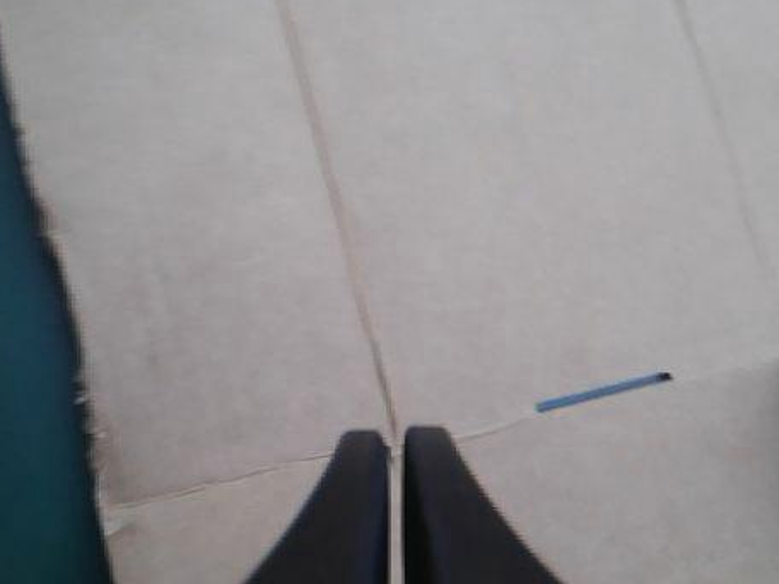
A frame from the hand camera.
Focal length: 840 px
- the box near (533, 159) lateral side relative to the gripper: right
- the box near (533, 159) forward distance from tips along the gripper's pointing direction: 231 millimeters
